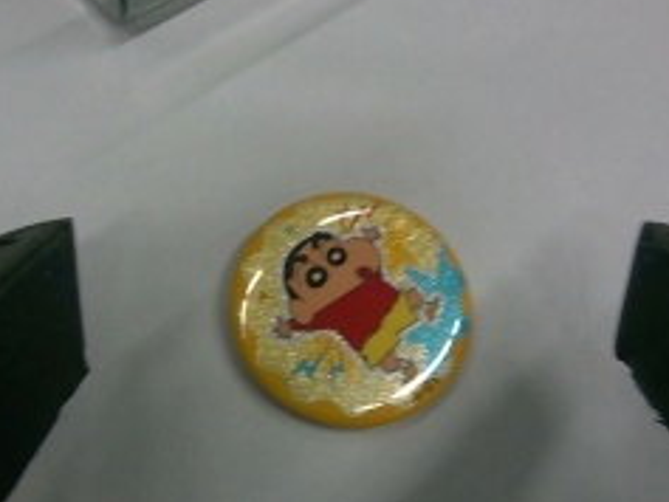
the point at column 478, row 32 camera depth	15.3 cm
the point at column 88, row 69 vs the point at column 21, row 461 closest	The point at column 21, row 461
the point at column 21, row 461–the point at column 543, row 32 distance	14.6 cm
the point at column 543, row 32 distance from lens	15.5 cm
